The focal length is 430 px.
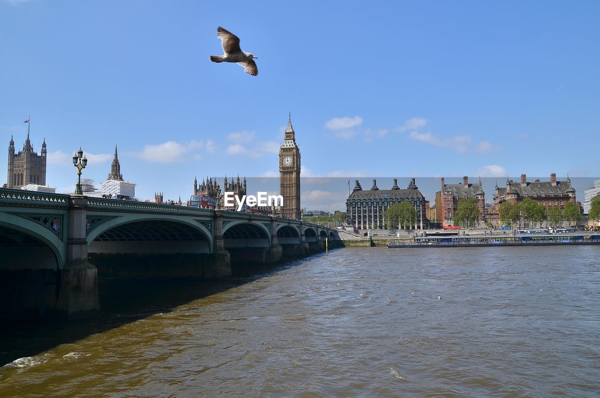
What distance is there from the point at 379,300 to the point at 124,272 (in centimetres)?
2726

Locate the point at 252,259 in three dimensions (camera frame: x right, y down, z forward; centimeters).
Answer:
(-689, 879, 6191)

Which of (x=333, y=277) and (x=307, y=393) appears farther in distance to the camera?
(x=333, y=277)

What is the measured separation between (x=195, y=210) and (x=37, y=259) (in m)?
16.4

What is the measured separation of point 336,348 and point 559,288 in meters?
23.4

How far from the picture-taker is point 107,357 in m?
17.0

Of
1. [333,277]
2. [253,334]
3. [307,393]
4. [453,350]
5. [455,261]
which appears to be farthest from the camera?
[455,261]

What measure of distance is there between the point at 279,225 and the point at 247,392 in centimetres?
5539

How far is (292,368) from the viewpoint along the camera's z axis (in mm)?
15516

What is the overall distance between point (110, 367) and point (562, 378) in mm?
15740

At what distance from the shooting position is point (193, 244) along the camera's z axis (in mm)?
43344

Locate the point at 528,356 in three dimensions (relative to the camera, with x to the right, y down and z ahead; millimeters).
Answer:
(8642, 5965, 16172)

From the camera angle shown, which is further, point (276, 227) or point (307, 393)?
point (276, 227)

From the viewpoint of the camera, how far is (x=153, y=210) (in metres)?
31.2

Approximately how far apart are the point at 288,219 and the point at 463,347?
191 ft

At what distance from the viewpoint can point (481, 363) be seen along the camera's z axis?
50.8 feet

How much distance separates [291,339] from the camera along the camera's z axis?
19.2m

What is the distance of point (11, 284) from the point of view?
2298 cm

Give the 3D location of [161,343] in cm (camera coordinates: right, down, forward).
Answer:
(-615, 645, 1906)

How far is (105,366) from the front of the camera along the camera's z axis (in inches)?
628

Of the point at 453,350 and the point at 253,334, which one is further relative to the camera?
the point at 253,334

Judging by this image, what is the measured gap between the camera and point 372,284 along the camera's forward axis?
36.9 meters

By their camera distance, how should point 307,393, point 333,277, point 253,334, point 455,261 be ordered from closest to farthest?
point 307,393
point 253,334
point 333,277
point 455,261
